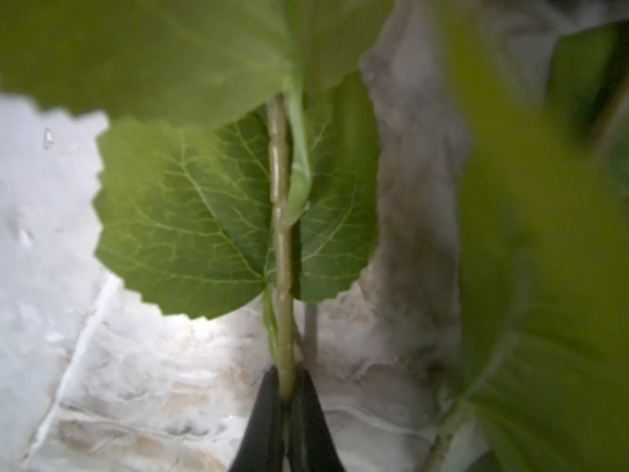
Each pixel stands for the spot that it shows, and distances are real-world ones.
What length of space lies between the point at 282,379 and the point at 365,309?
0.113 feet

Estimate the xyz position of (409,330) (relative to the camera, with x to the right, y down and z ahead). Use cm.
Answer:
(3.3, 3.1, 9.7)

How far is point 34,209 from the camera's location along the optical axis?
7.4 centimetres

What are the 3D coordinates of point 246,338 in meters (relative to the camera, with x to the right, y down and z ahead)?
(-0.024, 0.034, 0.091)

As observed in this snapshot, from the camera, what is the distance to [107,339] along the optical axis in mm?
86

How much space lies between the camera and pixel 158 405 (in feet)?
0.31

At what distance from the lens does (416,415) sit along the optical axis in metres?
0.10

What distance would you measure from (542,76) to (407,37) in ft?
0.13

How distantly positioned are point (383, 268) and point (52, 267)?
109 mm

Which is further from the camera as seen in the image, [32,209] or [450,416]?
[450,416]

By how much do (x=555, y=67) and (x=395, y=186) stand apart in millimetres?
52

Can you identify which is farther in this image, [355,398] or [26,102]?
[355,398]

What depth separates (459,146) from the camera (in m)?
0.08

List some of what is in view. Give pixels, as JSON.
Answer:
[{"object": "green stem", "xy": [284, 285]}]

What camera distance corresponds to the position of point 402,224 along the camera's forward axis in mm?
87

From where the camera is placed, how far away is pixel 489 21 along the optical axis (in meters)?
0.08

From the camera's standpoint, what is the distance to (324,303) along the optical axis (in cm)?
9.1
